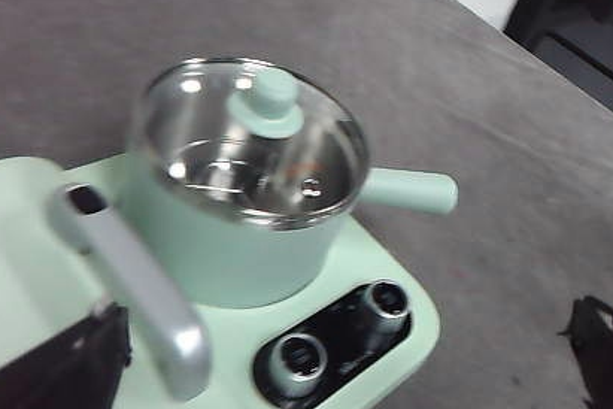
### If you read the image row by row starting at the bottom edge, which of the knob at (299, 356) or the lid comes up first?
the knob

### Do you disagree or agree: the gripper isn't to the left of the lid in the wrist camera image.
agree

